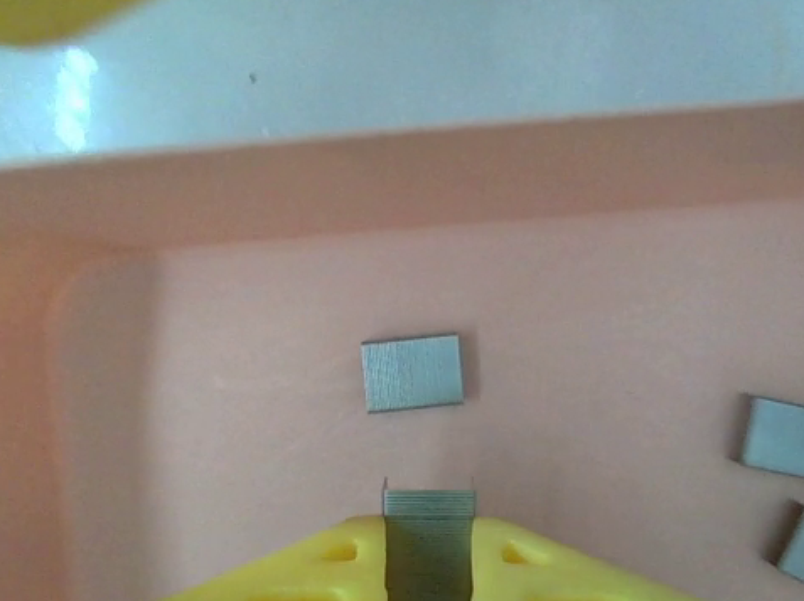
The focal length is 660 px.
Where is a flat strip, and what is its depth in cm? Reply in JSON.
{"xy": [412, 372], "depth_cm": 11.5}
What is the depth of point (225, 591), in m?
0.070
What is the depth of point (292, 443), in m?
0.120
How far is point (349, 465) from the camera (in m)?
0.121
